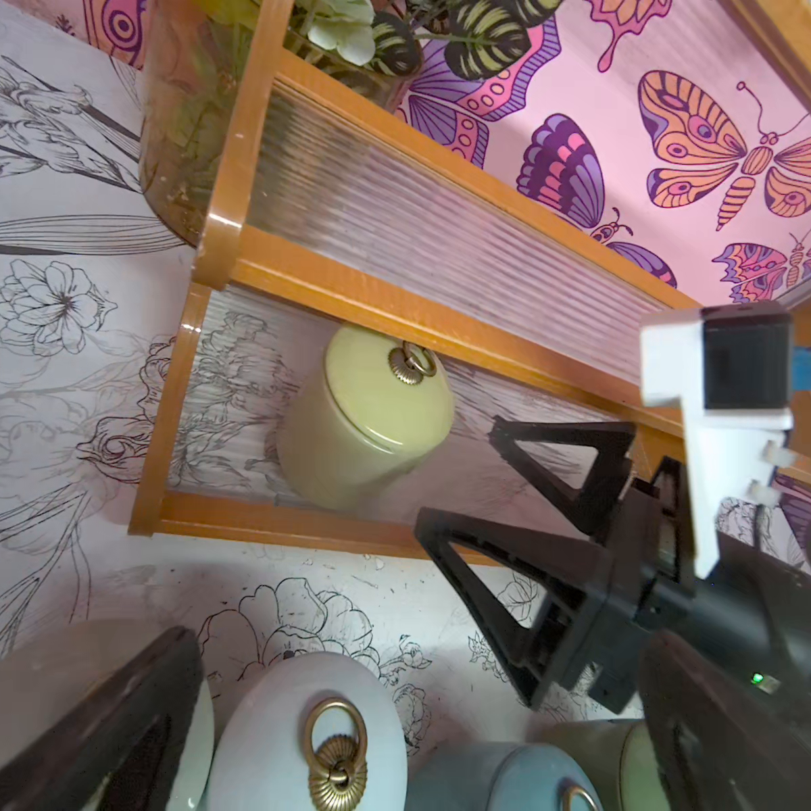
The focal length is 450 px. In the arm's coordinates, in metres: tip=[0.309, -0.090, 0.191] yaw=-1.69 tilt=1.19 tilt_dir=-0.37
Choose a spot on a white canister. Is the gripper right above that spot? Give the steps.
White canister: pixel (311, 739)
Spot straight below the gripper: (277, 702)
Offset right in the picture ≈ 0.011 m
Offset up in the picture ≈ -0.011 m
Picture right, in the arm's axes = (cos(yaw), sin(yaw)) = (cos(-1.69), sin(-1.69)) = (-0.119, -0.993)
Picture up, in the arm's axes = (-sin(yaw), cos(yaw)) = (0.993, -0.119)
Move = offset right × picture right + offset up × picture up = 0.011 × (-0.119, -0.993) + (-0.011) × (0.993, -0.119) = (-0.012, -0.010) m
Goal = tip + move = (0.309, -0.090) + (-0.012, -0.010) = (0.297, -0.100) m
Length of the move = √((-0.012)² + (-0.010)²) = 0.016 m
Lined up (within 0.02 m)? 0.016 < 0.02, so yes
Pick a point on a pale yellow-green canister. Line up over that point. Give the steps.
Pale yellow-green canister: pixel (370, 415)
Spot straight below the gripper: (277, 702)
Offset right in the picture ≈ 0.017 m
Offset up in the picture ≈ 0.109 m
Picture right, in the arm's axes = (cos(yaw), sin(yaw)) = (cos(-1.69), sin(-1.69)) = (-0.119, -0.993)
Picture up, in the arm's axes = (-sin(yaw), cos(yaw)) = (0.993, -0.119)
Move = offset right × picture right + offset up × picture up = 0.017 × (-0.119, -0.993) + 0.109 × (0.993, -0.119) = (0.106, -0.030) m
Goal = tip + move = (0.309, -0.090) + (0.106, -0.030) = (0.415, -0.120) m
Length of the move = √(0.106² + (-0.030)²) = 0.110 m
Already lined up (within 0.02 m)? 0.110 ≥ 0.02, so no
